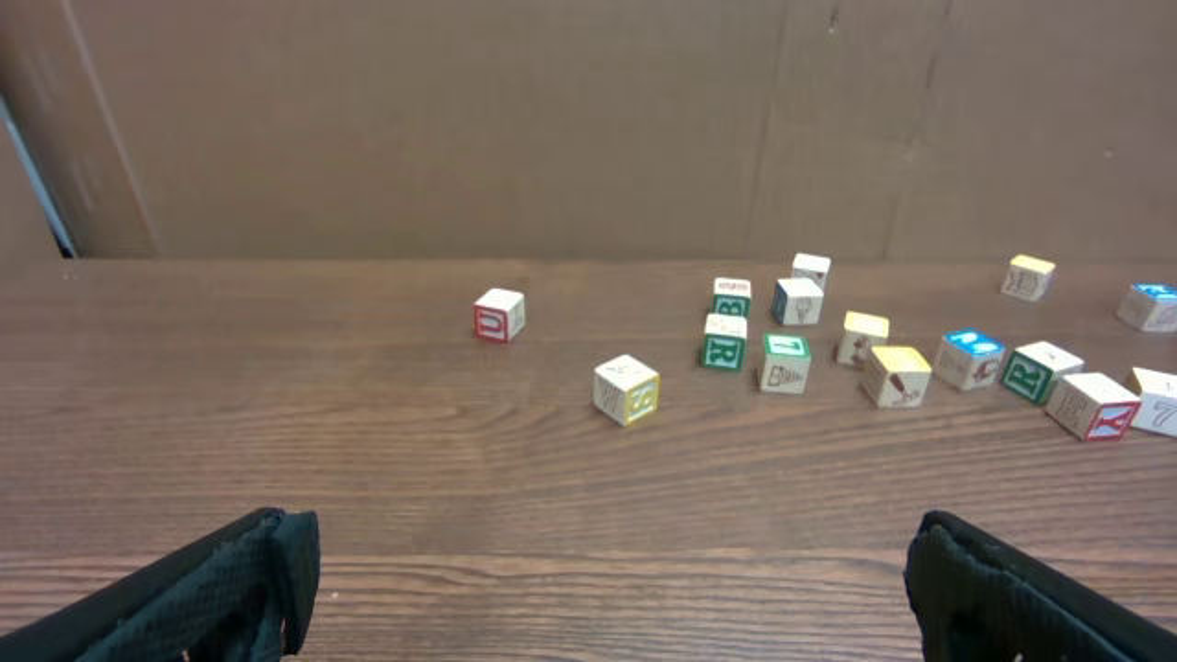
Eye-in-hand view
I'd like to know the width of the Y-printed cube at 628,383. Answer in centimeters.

approx. 4.8 cm

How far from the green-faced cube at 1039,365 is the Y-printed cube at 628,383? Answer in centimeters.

approx. 28.3 cm

